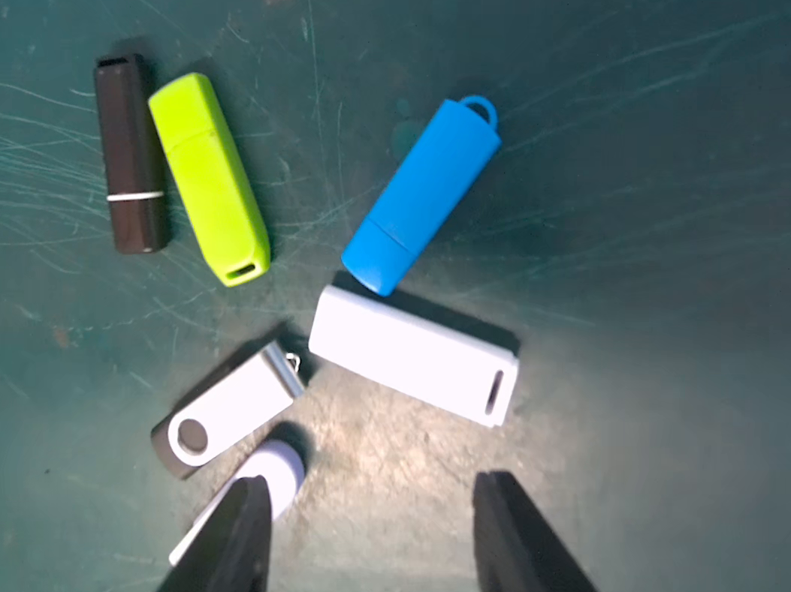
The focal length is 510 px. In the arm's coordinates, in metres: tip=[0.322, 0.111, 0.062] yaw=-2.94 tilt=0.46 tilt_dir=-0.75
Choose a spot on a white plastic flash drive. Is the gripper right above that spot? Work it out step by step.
White plastic flash drive: pixel (408, 353)
Where the gripper would land: (411, 404)
Gap right in the image ≈ 0.000 m
Gap up in the image ≈ 0.014 m
Image right, in the arm's axes = (cos(yaw), sin(yaw)) = (cos(-2.94), sin(-2.94)) = (-0.980, -0.200)
Image up, in the arm's axes = (-sin(yaw), cos(yaw)) = (0.200, -0.980)
Move = gap right * image right + gap up * image up = 0.000 * (-0.980, -0.200) + 0.014 * (0.200, -0.980) = (0.003, -0.014) m
New position = tip + move = (0.322, 0.111) + (0.003, -0.014) = (0.325, 0.097) m
Distance to move = sqrt(0.003^2 + (-0.014)^2) = 0.014 m
Lined up (within 0.02 m)? 0.014 < 0.02, so yes
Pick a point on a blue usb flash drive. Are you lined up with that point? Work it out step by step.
Blue usb flash drive: pixel (458, 143)
Where the gripper would land: (411, 404)
Gap right in the image ≈ 0.013 m
Gap up in the image ≈ 0.068 m
Image right, in the arm's axes = (cos(yaw), sin(yaw)) = (cos(-2.94), sin(-2.94)) = (-0.980, -0.200)
Image up, in the arm's axes = (-sin(yaw), cos(yaw)) = (0.200, -0.980)
Move = gap right * image right + gap up * image up = 0.013 * (-0.980, -0.200) + 0.068 * (0.200, -0.980) = (0.001, -0.069) m
New position = tip + move = (0.322, 0.111) + (0.001, -0.069) = (0.323, 0.042) m
Distance to move = sqrt(0.001^2 + (-0.069)^2) = 0.069 m
Lined up (within 0.02 m)? 0.069 >= 0.02, so no
